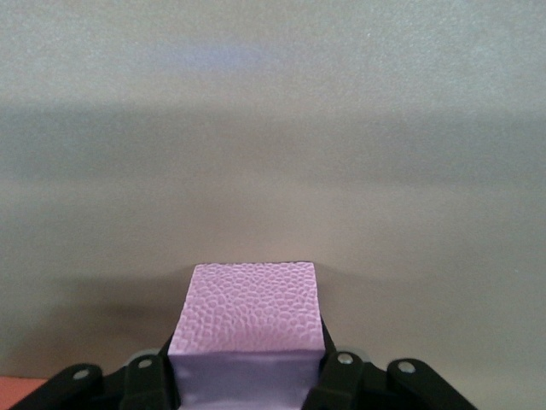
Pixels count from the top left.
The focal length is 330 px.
Could you estimate how far the surface at <381, 58> is from the camera? No need to be exact. Reply in plain English. The camera is 14 centimeters from the surface at <381, 58>.
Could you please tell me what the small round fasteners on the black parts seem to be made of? Shiny grey metal
What's the range from the camera to the surface at <364, 371>? No need to be exact. Reply in plain English. Estimated at 11 centimeters.
Find the depth of the surface at <316, 225>. No need to be exact. Reply in plain English. Estimated at 16 centimeters.
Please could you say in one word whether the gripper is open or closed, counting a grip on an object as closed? Closed
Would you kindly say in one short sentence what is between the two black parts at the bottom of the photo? A light pinkish-purple block with a pebbled top is between the two black parts.
how far away is the pale pink matte foam cube located at <248, 320> from the camera in this shot
No need to be exact. Reply in plain English. That's 13 centimeters.
